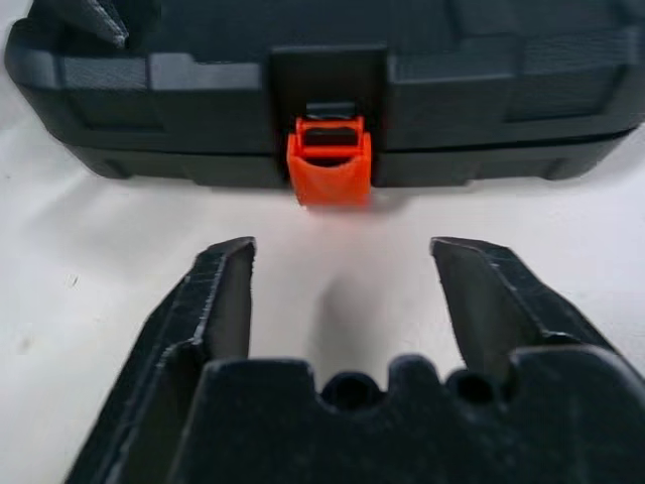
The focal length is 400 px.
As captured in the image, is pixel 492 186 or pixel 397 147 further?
pixel 492 186

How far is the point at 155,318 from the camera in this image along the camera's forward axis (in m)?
0.066

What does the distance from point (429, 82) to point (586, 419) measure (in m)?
0.092

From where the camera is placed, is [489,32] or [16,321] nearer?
[489,32]

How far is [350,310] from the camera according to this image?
13.9cm

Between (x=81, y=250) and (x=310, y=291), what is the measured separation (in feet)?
0.314

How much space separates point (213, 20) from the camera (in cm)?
12.9

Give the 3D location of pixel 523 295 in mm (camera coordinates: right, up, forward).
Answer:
(35, -10, 68)

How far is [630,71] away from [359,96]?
7.4 centimetres

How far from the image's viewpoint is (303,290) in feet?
0.472

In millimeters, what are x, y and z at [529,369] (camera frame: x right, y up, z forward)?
(32, -19, 59)

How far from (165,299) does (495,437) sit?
0.055m

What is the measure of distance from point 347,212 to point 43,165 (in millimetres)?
139

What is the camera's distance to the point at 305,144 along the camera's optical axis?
12.7 cm

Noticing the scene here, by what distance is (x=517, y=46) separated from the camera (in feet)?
0.369

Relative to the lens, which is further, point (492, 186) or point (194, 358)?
point (492, 186)

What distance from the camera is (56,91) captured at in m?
0.127

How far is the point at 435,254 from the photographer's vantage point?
124 mm

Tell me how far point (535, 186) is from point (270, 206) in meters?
0.106

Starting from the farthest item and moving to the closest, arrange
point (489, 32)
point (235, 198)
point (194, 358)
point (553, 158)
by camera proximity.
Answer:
point (235, 198) > point (553, 158) > point (489, 32) > point (194, 358)

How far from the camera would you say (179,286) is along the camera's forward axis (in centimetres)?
7.3

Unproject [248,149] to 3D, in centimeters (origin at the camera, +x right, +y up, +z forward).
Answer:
(-2.4, 3.1, 13.6)

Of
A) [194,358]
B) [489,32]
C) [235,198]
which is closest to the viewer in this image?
[194,358]
